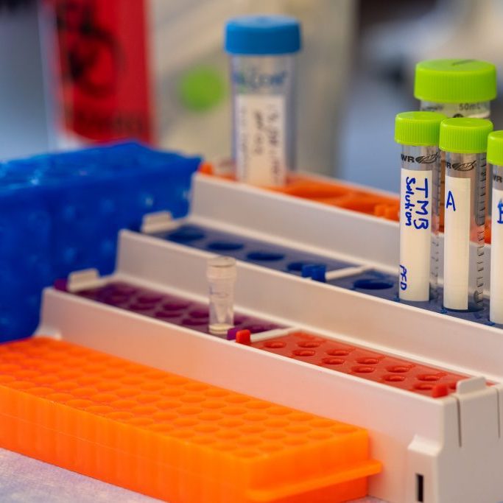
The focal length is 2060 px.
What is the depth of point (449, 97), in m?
0.882
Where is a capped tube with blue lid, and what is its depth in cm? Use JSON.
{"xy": [264, 96], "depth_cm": 99.6}
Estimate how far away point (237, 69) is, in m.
0.998
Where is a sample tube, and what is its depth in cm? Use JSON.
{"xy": [465, 211], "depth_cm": 83.3}
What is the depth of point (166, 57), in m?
1.283
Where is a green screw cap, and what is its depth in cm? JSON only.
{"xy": [455, 81], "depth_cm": 87.9}
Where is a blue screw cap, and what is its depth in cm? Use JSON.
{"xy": [263, 35], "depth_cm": 98.6}
